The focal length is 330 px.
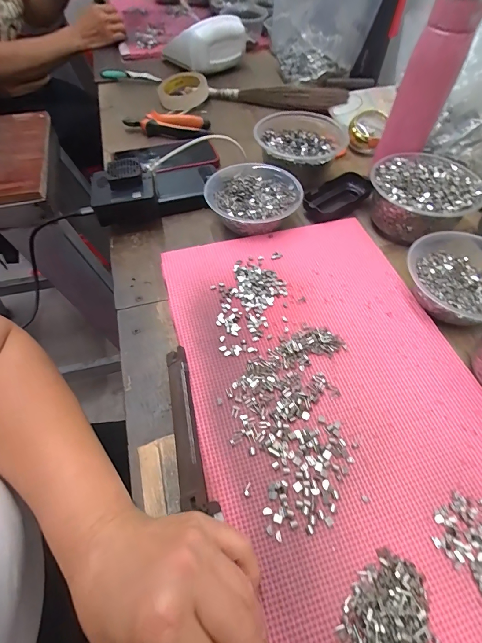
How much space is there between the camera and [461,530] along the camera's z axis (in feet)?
0.803

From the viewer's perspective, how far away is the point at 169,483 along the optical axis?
274mm

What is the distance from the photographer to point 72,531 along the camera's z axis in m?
0.206

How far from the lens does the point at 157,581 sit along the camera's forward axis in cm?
17.0

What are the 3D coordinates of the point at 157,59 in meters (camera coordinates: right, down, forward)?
(-0.207, -0.649, 0.812)

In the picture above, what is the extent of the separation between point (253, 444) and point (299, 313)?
148 mm

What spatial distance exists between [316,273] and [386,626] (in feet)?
1.022

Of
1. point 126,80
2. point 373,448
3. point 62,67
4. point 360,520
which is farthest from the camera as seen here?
point 62,67

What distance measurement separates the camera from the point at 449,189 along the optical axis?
0.391 meters

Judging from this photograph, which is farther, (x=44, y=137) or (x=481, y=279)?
(x=44, y=137)

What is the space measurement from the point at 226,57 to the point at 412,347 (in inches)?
30.40

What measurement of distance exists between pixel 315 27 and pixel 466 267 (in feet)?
2.165

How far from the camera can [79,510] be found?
0.704 feet

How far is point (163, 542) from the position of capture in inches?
7.53

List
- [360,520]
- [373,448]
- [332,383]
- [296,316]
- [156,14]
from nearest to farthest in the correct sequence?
[360,520] → [373,448] → [332,383] → [296,316] → [156,14]

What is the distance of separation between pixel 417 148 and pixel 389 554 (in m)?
0.497

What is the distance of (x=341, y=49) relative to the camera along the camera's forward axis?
26.51 inches

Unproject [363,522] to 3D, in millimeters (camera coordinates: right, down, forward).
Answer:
(94, 153, 249)

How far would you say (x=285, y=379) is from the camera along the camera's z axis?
31.1 centimetres

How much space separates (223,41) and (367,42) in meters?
0.303

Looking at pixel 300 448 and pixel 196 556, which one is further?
pixel 300 448

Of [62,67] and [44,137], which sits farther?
[62,67]

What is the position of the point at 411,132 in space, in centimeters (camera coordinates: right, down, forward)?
(23.7, -26.2, 45.4)
